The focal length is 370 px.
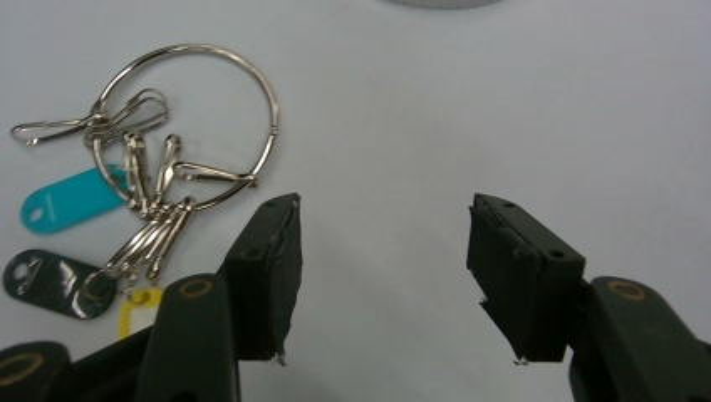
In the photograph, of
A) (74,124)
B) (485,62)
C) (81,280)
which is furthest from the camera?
(485,62)

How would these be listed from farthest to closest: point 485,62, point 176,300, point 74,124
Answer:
point 485,62
point 74,124
point 176,300

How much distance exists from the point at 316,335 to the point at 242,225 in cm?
6.0

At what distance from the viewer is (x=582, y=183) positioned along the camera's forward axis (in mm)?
188

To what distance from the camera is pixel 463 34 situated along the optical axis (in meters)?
0.205

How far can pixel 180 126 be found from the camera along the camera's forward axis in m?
0.178

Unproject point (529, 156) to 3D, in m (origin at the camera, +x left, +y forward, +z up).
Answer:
(-0.091, 0.189, 0.023)

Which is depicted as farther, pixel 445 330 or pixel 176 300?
pixel 445 330

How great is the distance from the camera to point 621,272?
0.177 meters

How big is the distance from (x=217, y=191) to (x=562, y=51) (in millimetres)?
204

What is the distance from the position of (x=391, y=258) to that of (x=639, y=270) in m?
0.124

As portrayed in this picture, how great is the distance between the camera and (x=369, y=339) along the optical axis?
0.161 meters

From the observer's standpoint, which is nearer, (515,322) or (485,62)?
(515,322)

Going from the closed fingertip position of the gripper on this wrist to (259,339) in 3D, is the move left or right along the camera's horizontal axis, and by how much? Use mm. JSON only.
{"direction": "left", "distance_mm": 28}

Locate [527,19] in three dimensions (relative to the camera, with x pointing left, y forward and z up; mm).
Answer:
(-100, 211, 106)

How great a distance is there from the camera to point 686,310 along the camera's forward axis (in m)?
0.175

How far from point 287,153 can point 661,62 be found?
221 millimetres

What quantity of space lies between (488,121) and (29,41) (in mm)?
238

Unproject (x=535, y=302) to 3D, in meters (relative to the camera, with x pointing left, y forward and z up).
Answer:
(-0.035, 0.071, -0.020)

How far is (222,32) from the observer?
19.3 cm

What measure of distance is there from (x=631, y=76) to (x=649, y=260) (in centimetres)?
10.5

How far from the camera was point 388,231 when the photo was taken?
173 mm

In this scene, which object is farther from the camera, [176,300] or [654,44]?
[654,44]

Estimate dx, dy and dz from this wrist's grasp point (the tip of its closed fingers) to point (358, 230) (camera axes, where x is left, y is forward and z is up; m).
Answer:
(0.007, 0.060, -0.007)

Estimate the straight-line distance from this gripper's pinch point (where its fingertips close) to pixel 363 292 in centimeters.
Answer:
6.4

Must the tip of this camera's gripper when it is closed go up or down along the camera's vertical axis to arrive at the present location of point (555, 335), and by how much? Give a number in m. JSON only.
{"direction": "down", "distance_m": 0.021}

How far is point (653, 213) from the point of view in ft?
0.612
